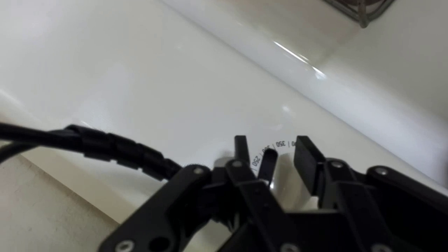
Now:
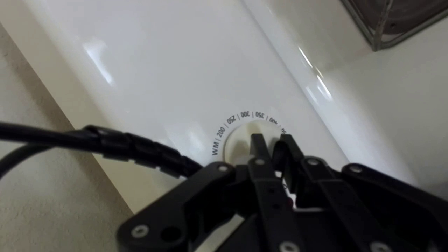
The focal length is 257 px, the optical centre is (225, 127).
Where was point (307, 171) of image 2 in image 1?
on the gripper
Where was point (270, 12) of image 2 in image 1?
[246, 27]
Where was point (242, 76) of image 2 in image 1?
[247, 113]
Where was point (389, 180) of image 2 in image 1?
on the gripper
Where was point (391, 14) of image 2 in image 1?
out of view
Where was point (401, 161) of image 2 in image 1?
[434, 119]
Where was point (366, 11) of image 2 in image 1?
out of view
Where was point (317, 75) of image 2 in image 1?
[315, 68]
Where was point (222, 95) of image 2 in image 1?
hidden
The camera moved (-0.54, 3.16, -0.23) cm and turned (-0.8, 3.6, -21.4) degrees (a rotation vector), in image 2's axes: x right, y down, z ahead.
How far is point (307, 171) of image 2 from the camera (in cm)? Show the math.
In image 1: it moves with the camera, so can't triangulate
Depth ~ 12.5 cm
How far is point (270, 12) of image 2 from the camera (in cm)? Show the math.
In image 1: (246, 27)
Lens distortion: small
With the camera's turn undone = (246, 27) rotated by (0.8, -3.6, 21.4) degrees = (266, 35)
Shift in y = 35 - 12 = 23 px
Pixels from centre = 35 - 127 = -92 px
Depth = (focal length * move down - pixels from centre * move ahead) / shift = (257 * 3.16 - (-92) * (-0.23)) / 23 = (812.12 - 21.16) / 23 = 790.96 / 23 = 34.4 cm
